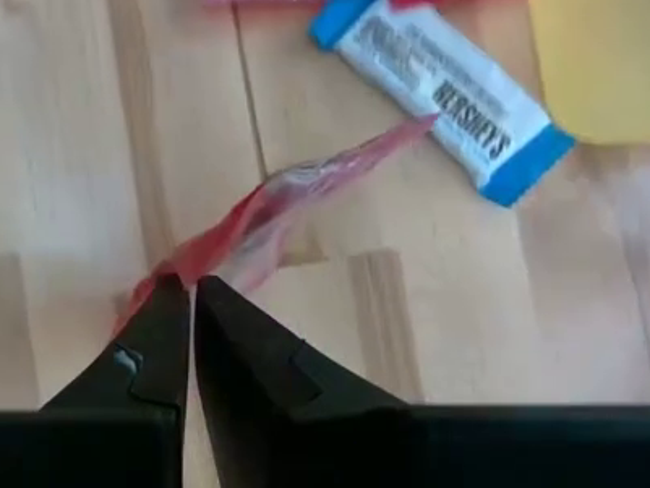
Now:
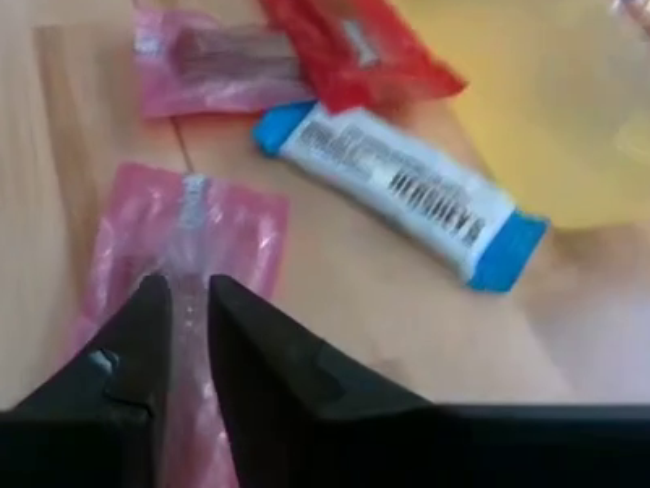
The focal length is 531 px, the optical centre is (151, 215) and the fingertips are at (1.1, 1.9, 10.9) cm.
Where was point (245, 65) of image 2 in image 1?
out of view
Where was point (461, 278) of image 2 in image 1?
[475, 185]
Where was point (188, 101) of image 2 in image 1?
out of view
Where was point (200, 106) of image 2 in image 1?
out of view
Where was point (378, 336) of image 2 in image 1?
[385, 228]
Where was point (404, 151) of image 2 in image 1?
[457, 59]
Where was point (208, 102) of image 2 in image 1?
out of view
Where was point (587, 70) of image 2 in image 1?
out of view
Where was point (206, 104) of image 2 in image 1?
out of view
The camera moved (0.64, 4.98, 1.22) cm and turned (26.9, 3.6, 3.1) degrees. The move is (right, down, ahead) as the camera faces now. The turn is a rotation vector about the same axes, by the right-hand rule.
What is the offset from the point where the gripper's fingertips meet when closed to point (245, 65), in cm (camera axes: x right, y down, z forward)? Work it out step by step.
Match in image 1: out of view, so can't triangulate
Depth by eye: about 19.4 cm
Right of the camera = (x - centre x) * depth / focal length = (245 - 151) * 19.4 / 531 = 3.4 cm
Down from the camera = (y - centre y) * depth / focal length = (65 - 215) * 19.4 / 531 = -5.5 cm
Offset = (right, down, depth) - fingertips = (3.4, -5.5, 19.4) - (1.1, 1.9, 10.9) = (2.3, -7.4, 8.5) cm
Between the fingers? no
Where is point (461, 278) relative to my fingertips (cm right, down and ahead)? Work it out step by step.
Match in image 1: (475, 185)
Lens distortion: small
Without the rotation = (475, 185) rotated by (-26.9, -3.6, -3.1) degrees = (459, 425)
Parallax in y = 425 - 278 = 147 px
Pixels from centre = 425 - 215 = 210 px
Depth = (focal length * move down - pixels from centre * move ahead) / parallax = (531 * 4.98 - 210 * 1.22) / 147 = (2644.38 - 256.2) / 147 = 2388.18 / 147 = 16.2 cm
Right of the camera = (x - centre x) * depth / focal length = (461 - 151) * 16.2 / 531 = 9.5 cm
Down from the camera = (y - centre y) * depth / focal length = (278 - 215) * 16.2 / 531 = 1.9 cm
Offset = (right, down, depth) - fingertips = (9.5, 1.9, 16.2) - (1.1, 1.9, 10.9) = (8.4, 0.0, 5.3) cm
Between the fingers? no
